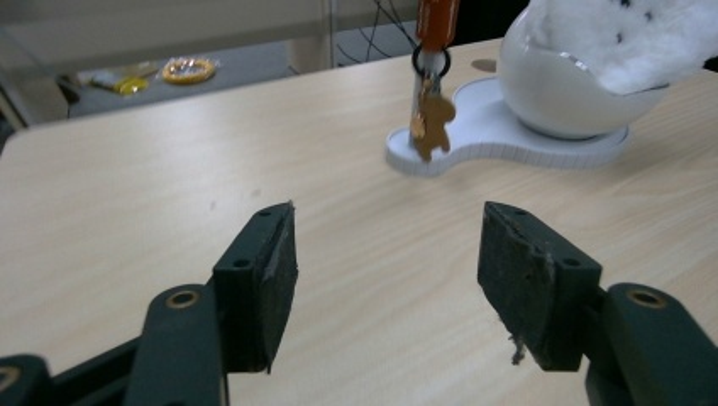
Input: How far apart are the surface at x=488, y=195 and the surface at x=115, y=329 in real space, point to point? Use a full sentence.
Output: In the real scene, the surface at x=488, y=195 and the surface at x=115, y=329 are separated by 26.0 centimetres, point to point.
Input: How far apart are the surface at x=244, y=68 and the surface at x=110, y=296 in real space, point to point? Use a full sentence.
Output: In the real scene, the surface at x=244, y=68 and the surface at x=110, y=296 are separated by 219.4 centimetres, point to point.
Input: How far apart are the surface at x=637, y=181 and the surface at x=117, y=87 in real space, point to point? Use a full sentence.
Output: In the real scene, the surface at x=637, y=181 and the surface at x=117, y=87 are separated by 225.8 centimetres, point to point.
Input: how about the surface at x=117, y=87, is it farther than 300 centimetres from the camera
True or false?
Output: False.
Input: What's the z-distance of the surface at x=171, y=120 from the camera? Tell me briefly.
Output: The surface at x=171, y=120 is at a depth of 37.1 centimetres.
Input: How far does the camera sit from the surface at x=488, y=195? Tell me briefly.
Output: The depth of the surface at x=488, y=195 is 28.7 centimetres.
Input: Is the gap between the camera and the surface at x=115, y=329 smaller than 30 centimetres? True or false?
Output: True.
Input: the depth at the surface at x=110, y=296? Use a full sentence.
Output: From the look of it, the surface at x=110, y=296 is 21.0 centimetres from the camera.
